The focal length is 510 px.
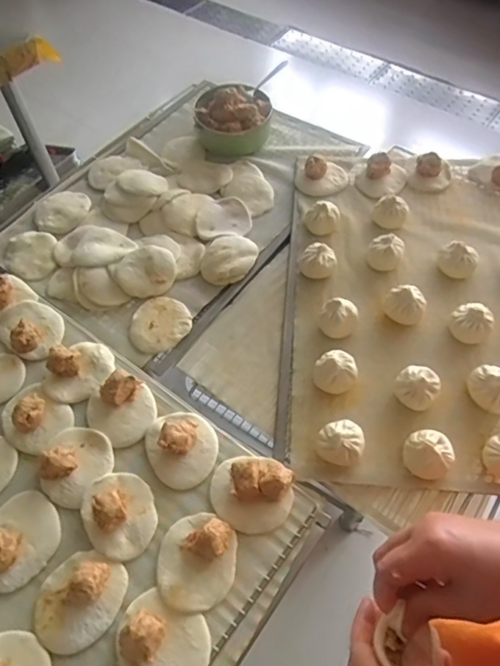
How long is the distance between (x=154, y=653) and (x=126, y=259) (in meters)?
0.528

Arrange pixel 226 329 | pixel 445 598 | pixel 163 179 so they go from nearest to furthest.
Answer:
1. pixel 445 598
2. pixel 226 329
3. pixel 163 179

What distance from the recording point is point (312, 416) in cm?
65.8

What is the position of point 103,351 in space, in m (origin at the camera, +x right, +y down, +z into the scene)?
(-0.204, 0.025, 0.711)

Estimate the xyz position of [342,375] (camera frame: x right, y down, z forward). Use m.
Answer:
(0.118, 0.054, 0.651)

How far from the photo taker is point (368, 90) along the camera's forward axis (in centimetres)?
259.9

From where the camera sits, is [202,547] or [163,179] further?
[163,179]

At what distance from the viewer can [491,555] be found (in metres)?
0.353

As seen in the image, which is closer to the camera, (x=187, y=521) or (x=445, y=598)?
(x=445, y=598)

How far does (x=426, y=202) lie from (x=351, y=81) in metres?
2.024

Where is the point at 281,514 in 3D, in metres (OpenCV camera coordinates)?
(0.036, 0.206, 0.580)

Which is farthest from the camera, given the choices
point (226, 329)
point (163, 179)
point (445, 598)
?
point (163, 179)

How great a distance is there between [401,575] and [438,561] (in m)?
0.028

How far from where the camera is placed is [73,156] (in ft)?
5.689

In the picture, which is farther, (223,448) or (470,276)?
(470,276)

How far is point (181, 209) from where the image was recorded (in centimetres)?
85.7

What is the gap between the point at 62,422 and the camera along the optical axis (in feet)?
2.154

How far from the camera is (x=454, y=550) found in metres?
0.360

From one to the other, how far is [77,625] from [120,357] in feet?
1.068

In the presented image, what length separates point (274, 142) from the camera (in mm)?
1014

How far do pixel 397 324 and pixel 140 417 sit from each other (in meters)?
0.374

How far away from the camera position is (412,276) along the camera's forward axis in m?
0.769

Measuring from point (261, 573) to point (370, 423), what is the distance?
223mm
